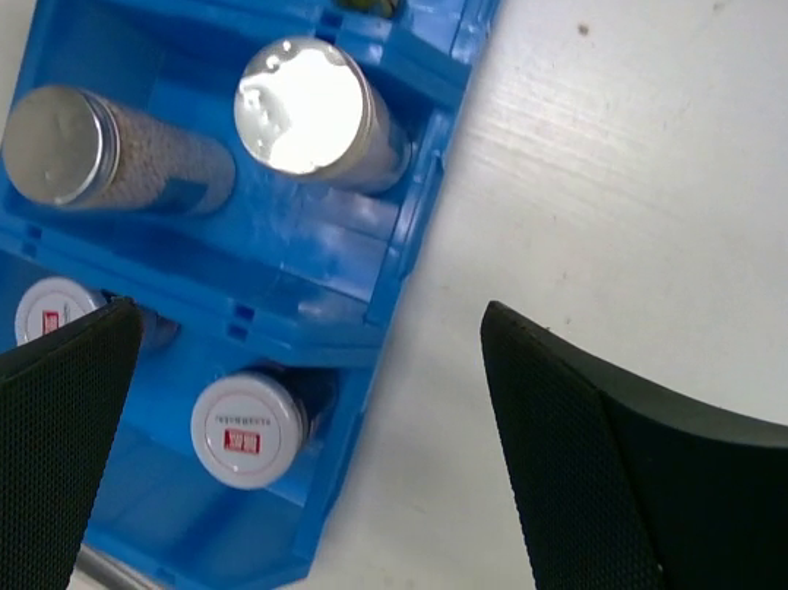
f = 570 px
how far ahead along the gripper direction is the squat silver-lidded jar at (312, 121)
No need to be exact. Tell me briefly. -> That'd be 108mm.
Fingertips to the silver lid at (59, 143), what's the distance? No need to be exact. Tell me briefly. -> About 182mm from the silver lid at (59, 143).
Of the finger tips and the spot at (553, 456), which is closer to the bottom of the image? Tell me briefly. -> The spot at (553, 456) is nearer the bottom of the image than the finger tips.
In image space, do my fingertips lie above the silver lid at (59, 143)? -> No.
